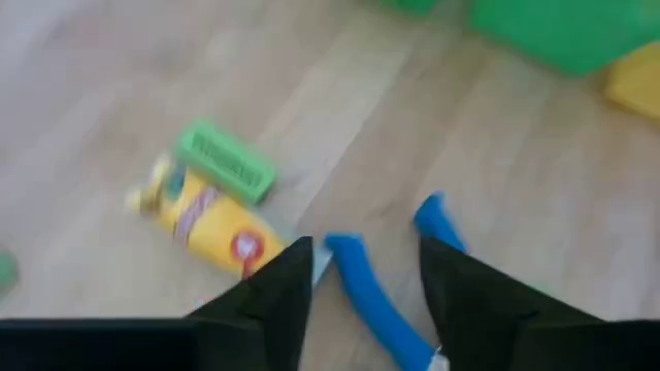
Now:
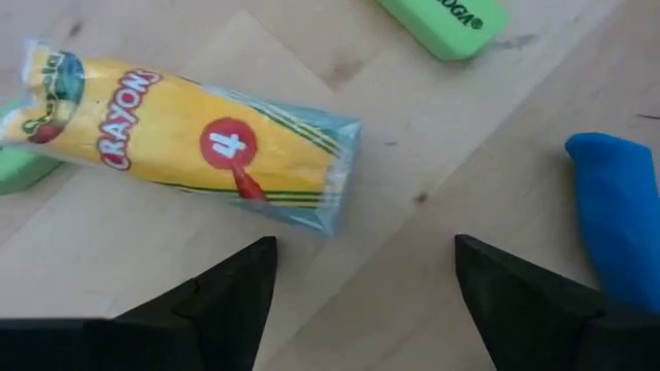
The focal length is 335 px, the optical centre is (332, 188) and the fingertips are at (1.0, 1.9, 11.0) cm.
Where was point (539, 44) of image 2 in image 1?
[303, 183]
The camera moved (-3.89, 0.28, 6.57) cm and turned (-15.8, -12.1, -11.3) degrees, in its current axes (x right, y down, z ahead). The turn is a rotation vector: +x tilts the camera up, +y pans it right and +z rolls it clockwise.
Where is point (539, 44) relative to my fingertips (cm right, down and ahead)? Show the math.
Same point in image 1: (303, 183)
Lens distortion: small
With the camera's turn undone = (303, 183) rotated by (15.8, 12.1, 11.3) degrees = (385, 89)
Parallax in x = 385 - 539 = -154 px
Pixels from centre = 385 - 332 = 53 px
Depth = (focal length * move right - pixels from centre * move ahead) / parallax = (335 * (-3.89) - 53 * 6.57) / (-154) = (-1303.15 - 348.21) / (-154) = -1651.36 / (-154) = 10.7 cm
Right of the camera = (x - centre x) * depth / focal length = (539 - 332) * 10.7 / 335 = 6.6 cm
Down from the camera = (y - centre y) * depth / focal length = (44 - 188) * 10.7 / 335 = -4.6 cm
From the fingertips = (right, down, depth) - fingertips = (6.6, -4.6, 10.7) - (1.0, 1.9, 11.0) = (5.6, -6.5, -0.3) cm
Between the fingers? no
